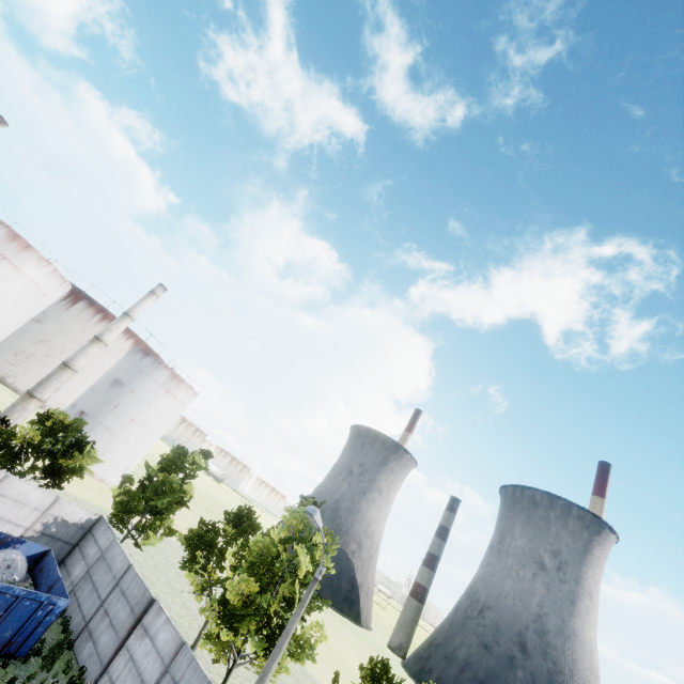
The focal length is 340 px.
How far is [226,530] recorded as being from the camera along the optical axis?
22094mm

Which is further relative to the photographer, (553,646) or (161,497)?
(553,646)

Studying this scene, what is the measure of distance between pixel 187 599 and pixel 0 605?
21329mm

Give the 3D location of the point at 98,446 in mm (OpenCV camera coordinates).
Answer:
(-33370, 14301, 46938)

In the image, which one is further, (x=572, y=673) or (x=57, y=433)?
(x=572, y=673)

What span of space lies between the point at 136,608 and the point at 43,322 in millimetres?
79189

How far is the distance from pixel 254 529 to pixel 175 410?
3805cm

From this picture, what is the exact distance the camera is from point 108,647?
1521 cm

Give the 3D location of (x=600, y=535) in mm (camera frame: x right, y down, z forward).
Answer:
(54338, 40838, 72000)

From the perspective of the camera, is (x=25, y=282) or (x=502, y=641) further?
(x=502, y=641)

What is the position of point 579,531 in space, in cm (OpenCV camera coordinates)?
(4980, 3973, 7162)

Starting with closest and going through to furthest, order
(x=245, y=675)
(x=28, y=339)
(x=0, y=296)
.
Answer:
1. (x=245, y=675)
2. (x=0, y=296)
3. (x=28, y=339)

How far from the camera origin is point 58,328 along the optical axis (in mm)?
72812

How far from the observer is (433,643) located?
6850cm

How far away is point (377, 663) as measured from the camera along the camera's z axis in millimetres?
13867

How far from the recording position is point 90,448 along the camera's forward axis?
23.1 m

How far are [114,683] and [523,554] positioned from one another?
80.8m

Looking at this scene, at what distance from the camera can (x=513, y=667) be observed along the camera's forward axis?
58719mm

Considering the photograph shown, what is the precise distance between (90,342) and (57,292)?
7320 mm

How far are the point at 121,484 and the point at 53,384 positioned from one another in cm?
2936

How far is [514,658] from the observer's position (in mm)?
59656

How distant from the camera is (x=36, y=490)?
18875 millimetres

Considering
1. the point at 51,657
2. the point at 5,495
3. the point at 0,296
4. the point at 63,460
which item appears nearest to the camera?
the point at 51,657
